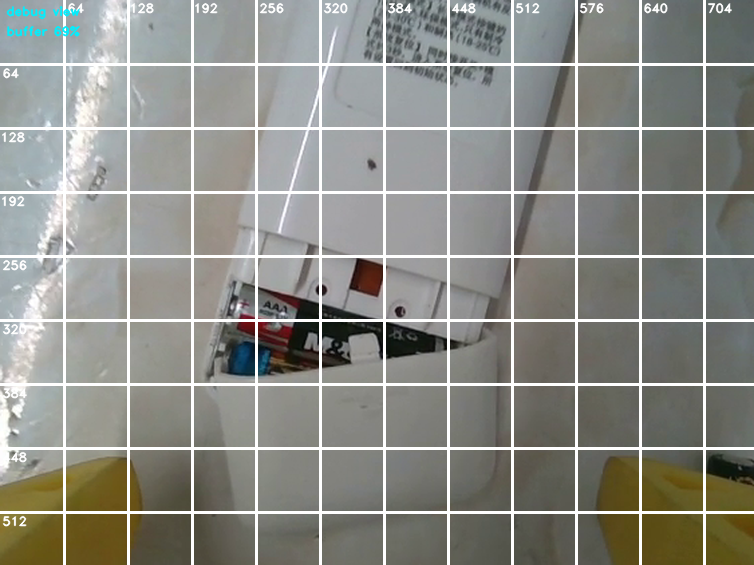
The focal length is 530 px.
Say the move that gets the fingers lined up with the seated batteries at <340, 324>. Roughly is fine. left 6 mm, up 20 mm
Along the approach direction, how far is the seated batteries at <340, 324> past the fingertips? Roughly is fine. 22 mm
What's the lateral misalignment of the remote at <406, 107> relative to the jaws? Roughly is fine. right 7 mm
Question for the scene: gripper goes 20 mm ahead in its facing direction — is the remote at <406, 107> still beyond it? yes
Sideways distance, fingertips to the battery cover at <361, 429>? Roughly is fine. left 2 mm
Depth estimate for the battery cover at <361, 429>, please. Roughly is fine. 102 mm
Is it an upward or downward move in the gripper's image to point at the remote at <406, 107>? up
